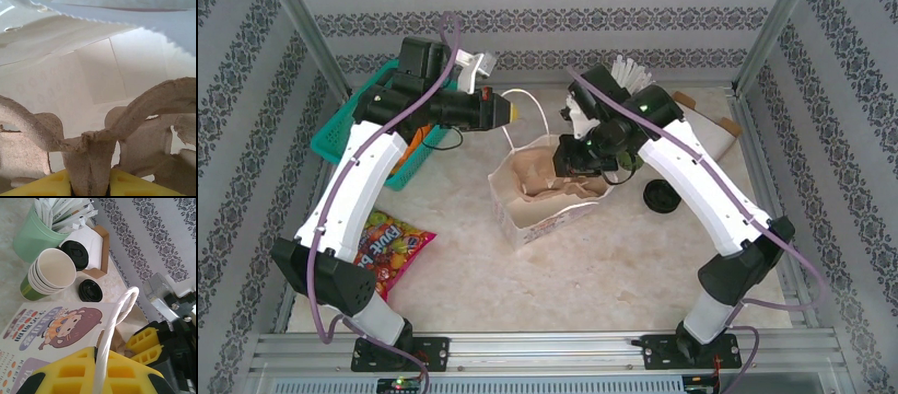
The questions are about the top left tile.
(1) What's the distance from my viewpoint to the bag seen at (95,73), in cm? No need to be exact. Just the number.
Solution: 37
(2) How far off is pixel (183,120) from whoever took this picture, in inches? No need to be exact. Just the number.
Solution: 4
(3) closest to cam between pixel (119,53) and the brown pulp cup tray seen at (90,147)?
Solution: brown pulp cup tray seen at (90,147)
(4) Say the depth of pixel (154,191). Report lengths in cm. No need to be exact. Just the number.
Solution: 7
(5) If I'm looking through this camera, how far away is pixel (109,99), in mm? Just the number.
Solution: 367
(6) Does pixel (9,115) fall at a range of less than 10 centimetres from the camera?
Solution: Yes.
